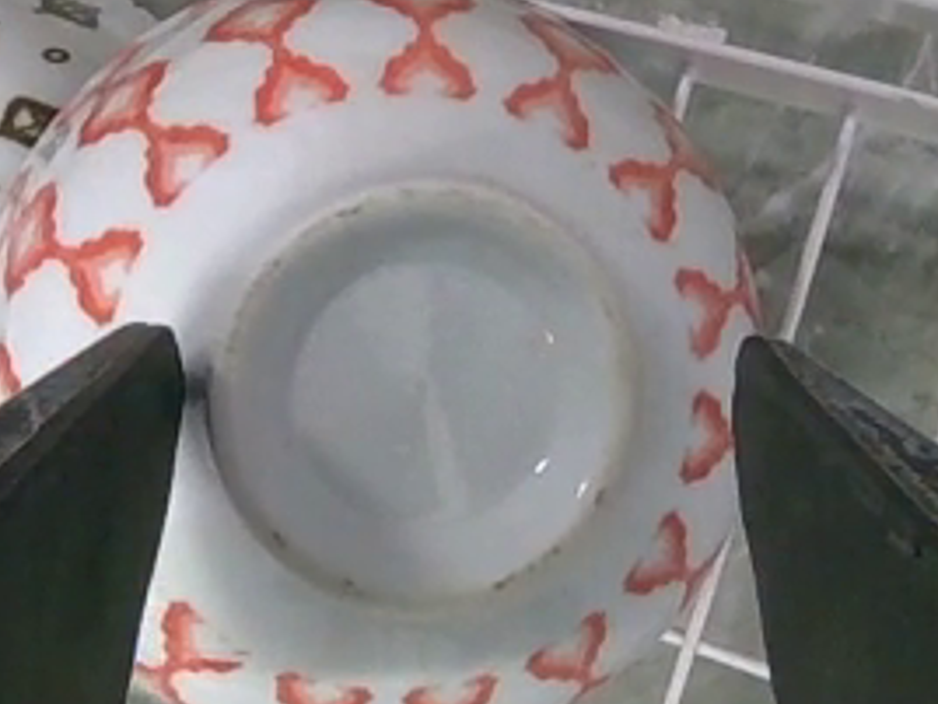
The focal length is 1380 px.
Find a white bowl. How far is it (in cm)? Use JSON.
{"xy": [435, 250], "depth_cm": 15.2}
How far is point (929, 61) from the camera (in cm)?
25.0
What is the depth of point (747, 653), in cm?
24.9
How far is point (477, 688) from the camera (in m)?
0.163
